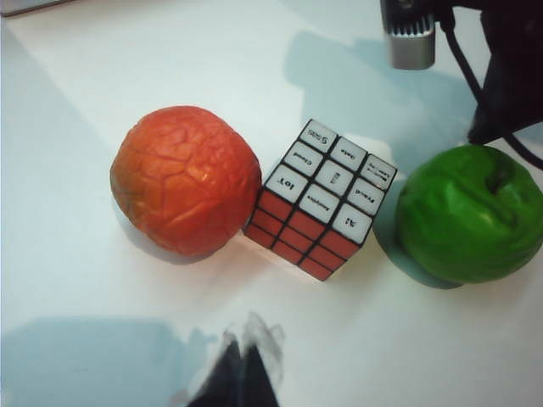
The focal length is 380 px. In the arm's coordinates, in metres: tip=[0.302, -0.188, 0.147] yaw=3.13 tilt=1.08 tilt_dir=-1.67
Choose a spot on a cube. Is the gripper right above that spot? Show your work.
Cube: at (319, 201)
Where the gripper would land: (216, 404)
Gap right in the picture ≈ 0.038 m
Gap up in the picture ≈ 0.085 m
Picture right, in the arm's axes = (cos(yaw), sin(yaw)) = (cos(3.13), sin(3.13)) = (-1.000, 0.012)
Picture up, in the arm's axes = (-sin(yaw), cos(yaw)) = (-0.012, -1.000)
Move = gap right · picture right + gap up · picture up = 0.038 · (-1.000, 0.012) + 0.085 · (-0.012, -1.000) = (-0.039, -0.085) m
Goal = tip + move = (0.302, -0.188) + (-0.039, -0.085) = (0.263, -0.273) m
Length of the move = √((-0.039)² + (-0.085)²) = 0.094 m
Lined up (within 0.02 m)? 0.094 ≥ 0.02, so no
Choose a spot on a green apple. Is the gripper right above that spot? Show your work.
Green apple: at (470, 207)
Where the gripper would land: (216, 404)
Gap right in the picture ≈ 0.113 m
Gap up in the picture ≈ 0.085 m
Picture right, in the arm's axes = (cos(yaw), sin(yaw)) = (cos(3.13), sin(3.13)) = (-1.000, 0.012)
Picture up, in the arm's axes = (-sin(yaw), cos(yaw)) = (-0.012, -1.000)
Move = gap right · picture right + gap up · picture up = 0.113 · (-1.000, 0.012) + 0.085 · (-0.012, -1.000) = (-0.114, -0.084) m
Goal = tip + move = (0.302, -0.188) + (-0.114, -0.084) = (0.188, -0.272) m
Length of the move = √((-0.114)² + (-0.084)²) = 0.142 m
Lined up (within 0.02 m)? 0.142 ≥ 0.02, so no
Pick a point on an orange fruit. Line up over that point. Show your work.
Orange fruit: at (185, 178)
Where the gripper would land: (216, 404)
Gap right in the picture ≈ -0.026 m
Gap up in the picture ≈ 0.080 m
Picture right, in the arm's axes = (cos(yaw), sin(yaw)) = (cos(3.13), sin(3.13)) = (-1.000, 0.012)
Picture up, in the arm's axes = (-sin(yaw), cos(yaw)) = (-0.012, -1.000)
Move = gap right · picture right + gap up · picture up = -0.026 · (-1.000, 0.012) + 0.080 · (-0.012, -1.000) = (0.025, -0.080) m
Goal = tip + move = (0.302, -0.188) + (0.025, -0.080) = (0.327, -0.268) m
Length of the move = √(0.025² + (-0.080)²) = 0.084 m
Lined up before moving (within 0.02 m)? 0.084 ≥ 0.02, so no
